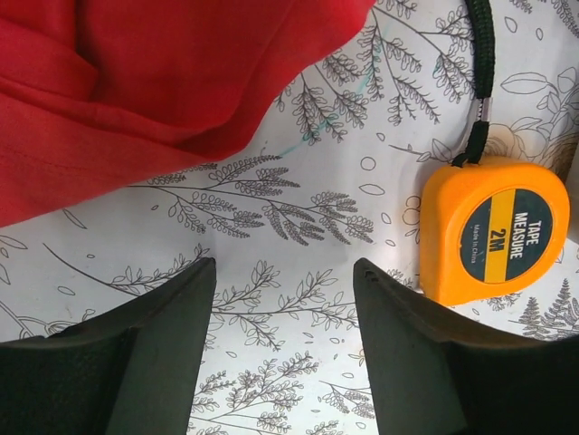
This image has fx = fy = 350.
Left or right of the gripper: the orange tape measure near 493,235?
A. left
B. right
B
Quick one: depth of the red cloth near 136,82?
A. 19.1 cm
B. 10.6 cm
B
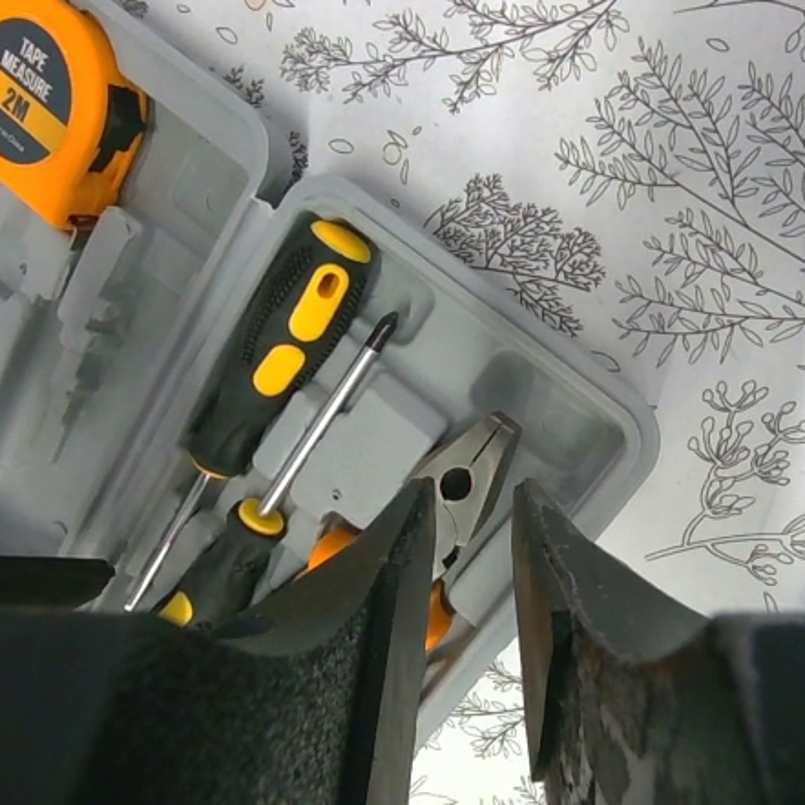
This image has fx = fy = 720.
Left or right of the gripper: the leafy table cover near 762,236?
A. left
B. right
B
Quick one: depth of the leafy table cover near 762,236?
A. 11.6 cm
B. 17.8 cm
B
